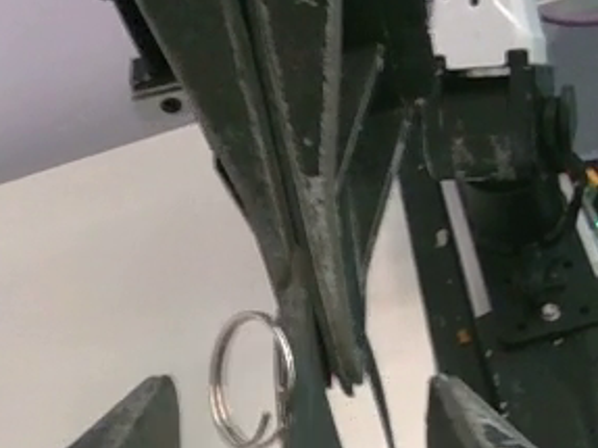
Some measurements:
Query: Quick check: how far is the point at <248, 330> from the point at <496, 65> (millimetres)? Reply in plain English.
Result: 264 millimeters
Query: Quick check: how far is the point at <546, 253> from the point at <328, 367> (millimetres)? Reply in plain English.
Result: 443 millimeters
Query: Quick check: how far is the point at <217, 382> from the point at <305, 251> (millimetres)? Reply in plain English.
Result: 446 millimeters
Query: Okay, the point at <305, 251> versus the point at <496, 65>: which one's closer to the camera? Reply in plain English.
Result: Pretty sure it's the point at <305, 251>.
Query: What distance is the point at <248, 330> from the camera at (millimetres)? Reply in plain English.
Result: That's 653 millimeters.
